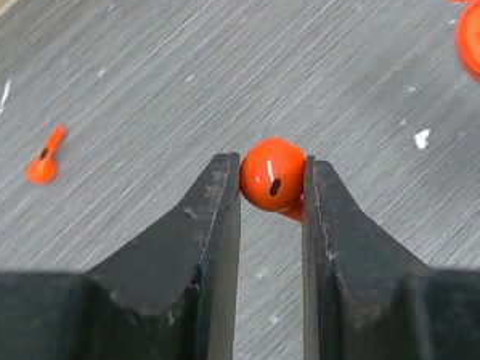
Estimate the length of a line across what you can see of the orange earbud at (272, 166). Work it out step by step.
Actual size ≈ 1.6 cm
Edges: (271, 212), (273, 139)
Apparent size = √((273 - 271)² + (212 - 139)²) = 73 px
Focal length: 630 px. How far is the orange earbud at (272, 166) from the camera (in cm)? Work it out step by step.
Distance = focal length × actual size / apparent size = 630 × 1.6 / 73 = 13.8 cm
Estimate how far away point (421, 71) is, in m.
0.33
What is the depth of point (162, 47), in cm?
36.3
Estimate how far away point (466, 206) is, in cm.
30.8
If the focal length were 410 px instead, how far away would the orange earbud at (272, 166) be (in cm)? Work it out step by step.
Distance = focal length × actual size / apparent size = 410 × 1.6 / 73 = 9.0 cm
